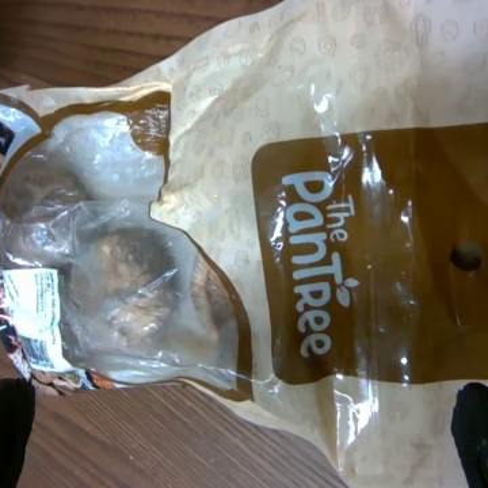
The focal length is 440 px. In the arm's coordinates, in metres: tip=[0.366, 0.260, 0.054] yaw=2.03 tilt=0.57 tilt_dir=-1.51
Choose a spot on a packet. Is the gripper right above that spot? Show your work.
Packet: pixel (239, 208)
Going straight down, the gripper lands at: (315, 336)
Gap right in the picture ≈ -0.026 m
Gap up in the picture ≈ 0.036 m
Picture right, in the arm's axes = (cos(yaw), sin(yaw)) = (cos(2.03), sin(2.03)) = (-0.443, 0.896)
Picture up, in the arm's axes = (-sin(yaw), cos(yaw)) = (-0.896, -0.443)
Move = gap right · picture right + gap up · picture up = -0.026 · (-0.443, 0.896) + 0.036 · (-0.896, -0.443) = (-0.021, -0.039) m
New position = tip + move = (0.366, 0.260) + (-0.021, -0.039) = (0.345, 0.221) m
Length of the move = √((-0.021)² + (-0.039)²) = 0.044 m
Lined up (within 0.02 m)? 0.044 ≥ 0.02, so no
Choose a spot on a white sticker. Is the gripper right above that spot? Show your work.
White sticker: pixel (30, 283)
Going straight down, the gripper lands at: (315, 336)
Gap right in the picture ≈ -0.127 m
Gap up in the picture ≈ -0.003 m
Picture right, in the arm's axes = (cos(yaw), sin(yaw)) = (cos(2.03), sin(2.03)) = (-0.443, 0.896)
Picture up, in the arm's axes = (-sin(yaw), cos(yaw)) = (-0.896, -0.443)
Move = gap right · picture right + gap up · picture up = -0.127 · (-0.443, 0.896) + (-0.003) · (-0.896, -0.443) = (0.059, -0.112) m
New position = tip + move = (0.366, 0.260) + (0.059, -0.112) = (0.425, 0.148) m
Length of the move = √(0.059² + (-0.112)²) = 0.127 m
Lined up (within 0.02 m)? 0.127 ≥ 0.02, so no
